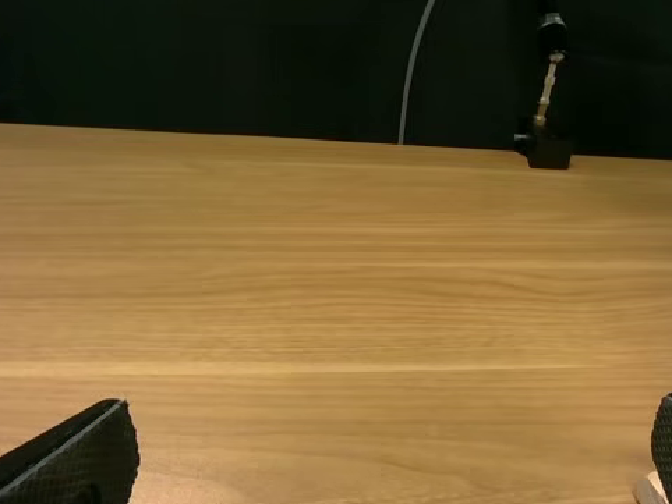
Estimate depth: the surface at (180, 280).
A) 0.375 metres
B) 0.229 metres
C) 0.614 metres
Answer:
A
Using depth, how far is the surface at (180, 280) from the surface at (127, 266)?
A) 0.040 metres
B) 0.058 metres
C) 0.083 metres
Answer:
A
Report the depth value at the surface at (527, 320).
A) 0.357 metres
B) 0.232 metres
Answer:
A
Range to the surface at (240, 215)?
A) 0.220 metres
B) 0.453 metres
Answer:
B
